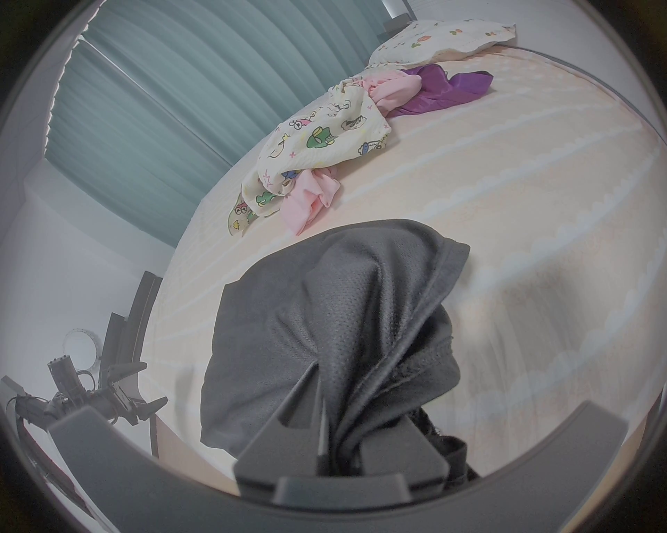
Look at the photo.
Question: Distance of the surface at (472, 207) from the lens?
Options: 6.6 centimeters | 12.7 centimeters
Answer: 12.7 centimeters

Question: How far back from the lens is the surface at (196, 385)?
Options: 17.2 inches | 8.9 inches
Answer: 8.9 inches

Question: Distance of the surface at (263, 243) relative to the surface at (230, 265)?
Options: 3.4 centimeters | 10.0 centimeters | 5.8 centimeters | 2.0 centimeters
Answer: 10.0 centimeters

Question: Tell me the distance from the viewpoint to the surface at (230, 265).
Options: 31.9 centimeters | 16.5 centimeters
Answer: 31.9 centimeters

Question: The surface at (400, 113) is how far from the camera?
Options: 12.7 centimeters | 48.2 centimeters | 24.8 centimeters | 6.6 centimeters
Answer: 24.8 centimeters

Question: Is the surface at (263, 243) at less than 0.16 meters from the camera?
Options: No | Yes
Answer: No

